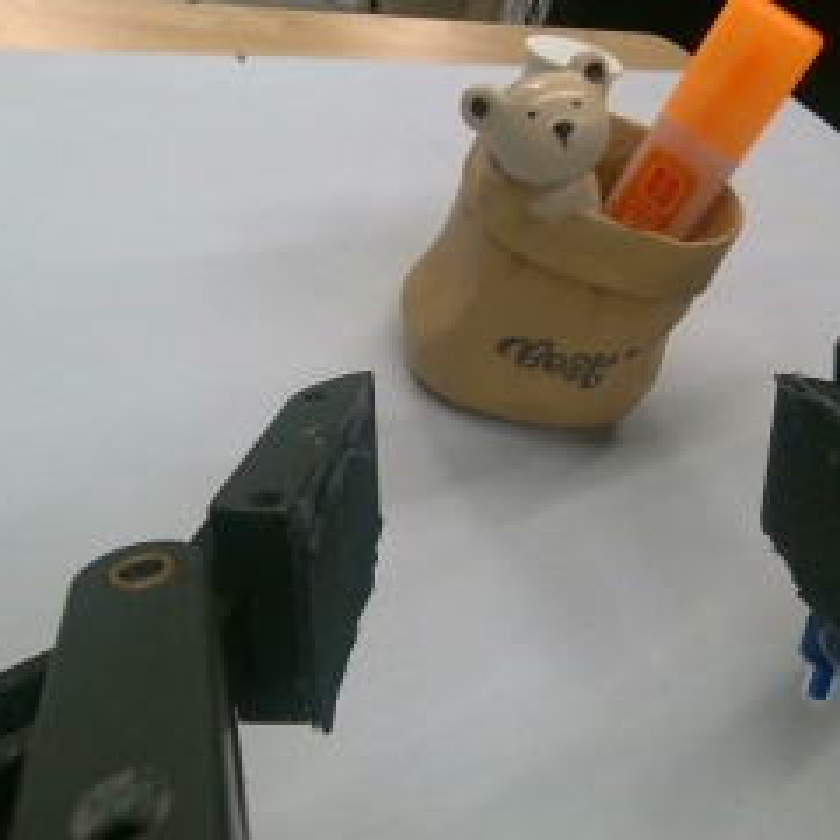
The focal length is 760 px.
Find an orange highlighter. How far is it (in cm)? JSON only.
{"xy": [708, 106], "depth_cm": 20.3}
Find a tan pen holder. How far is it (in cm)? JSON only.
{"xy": [551, 316], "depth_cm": 20.5}
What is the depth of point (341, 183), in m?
0.304
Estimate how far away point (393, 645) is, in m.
0.180
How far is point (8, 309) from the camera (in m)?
0.211
